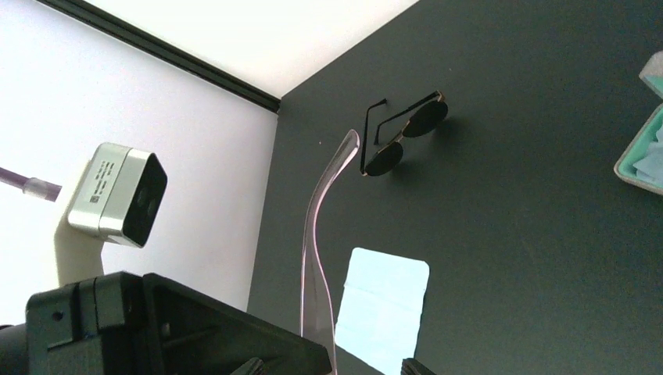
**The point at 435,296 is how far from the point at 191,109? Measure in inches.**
Somewhere around 25.9 inches.

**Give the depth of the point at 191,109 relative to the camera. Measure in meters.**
I'd estimate 0.774 meters.

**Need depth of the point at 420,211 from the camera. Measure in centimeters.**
The point at 420,211 sits about 42.8 centimeters away.

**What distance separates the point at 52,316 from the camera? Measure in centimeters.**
Close to 10.9 centimeters.

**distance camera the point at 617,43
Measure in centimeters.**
The point at 617,43 sits about 30.8 centimeters away.

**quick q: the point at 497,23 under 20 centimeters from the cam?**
no

